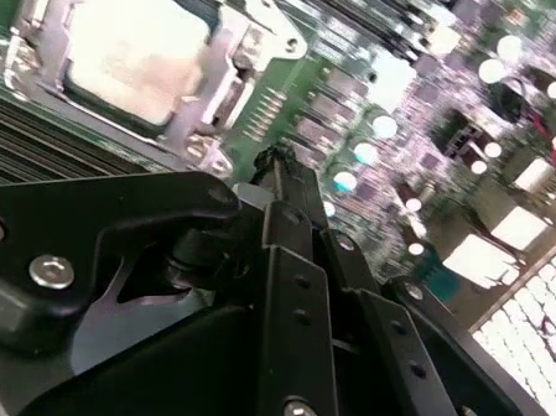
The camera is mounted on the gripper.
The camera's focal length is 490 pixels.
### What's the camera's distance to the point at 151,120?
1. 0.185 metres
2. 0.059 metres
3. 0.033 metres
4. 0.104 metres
1

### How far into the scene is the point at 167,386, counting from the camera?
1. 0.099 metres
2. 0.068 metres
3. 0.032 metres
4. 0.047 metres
2

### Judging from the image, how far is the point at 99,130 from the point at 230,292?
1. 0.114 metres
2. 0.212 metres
1

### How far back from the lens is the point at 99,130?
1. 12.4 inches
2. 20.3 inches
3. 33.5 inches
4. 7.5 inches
4

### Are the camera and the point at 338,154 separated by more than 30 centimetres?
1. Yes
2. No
2

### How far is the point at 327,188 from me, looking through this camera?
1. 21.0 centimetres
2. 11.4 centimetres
1

